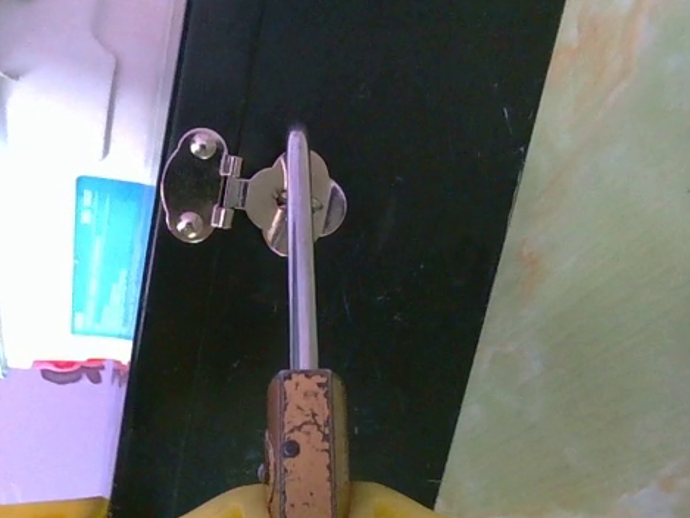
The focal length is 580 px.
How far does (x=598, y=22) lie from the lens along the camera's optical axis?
130mm

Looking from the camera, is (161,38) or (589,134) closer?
(589,134)

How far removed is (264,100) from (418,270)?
0.05 meters

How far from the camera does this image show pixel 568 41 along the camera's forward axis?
13.7 centimetres

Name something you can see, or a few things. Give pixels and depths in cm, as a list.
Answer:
- white tub (31, 161): 28.1 cm
- padlock (303, 455): 7.5 cm
- silver hasp (219, 202): 11.6 cm

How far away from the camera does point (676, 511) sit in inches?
3.70

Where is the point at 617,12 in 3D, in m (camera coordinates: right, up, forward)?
(0.056, 0.051, 0.126)

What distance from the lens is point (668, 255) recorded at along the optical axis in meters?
0.10

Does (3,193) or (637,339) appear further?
(3,193)

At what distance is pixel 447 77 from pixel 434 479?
10.1cm

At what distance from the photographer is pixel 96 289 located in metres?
0.38

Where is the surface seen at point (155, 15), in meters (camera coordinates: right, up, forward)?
(-0.101, 0.129, 0.304)

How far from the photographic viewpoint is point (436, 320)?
0.471ft

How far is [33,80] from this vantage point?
260mm

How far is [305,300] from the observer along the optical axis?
8.7cm

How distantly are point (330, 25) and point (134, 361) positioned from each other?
8.2cm

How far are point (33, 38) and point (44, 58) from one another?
0.043ft

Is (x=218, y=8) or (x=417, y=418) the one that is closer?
(x=218, y=8)
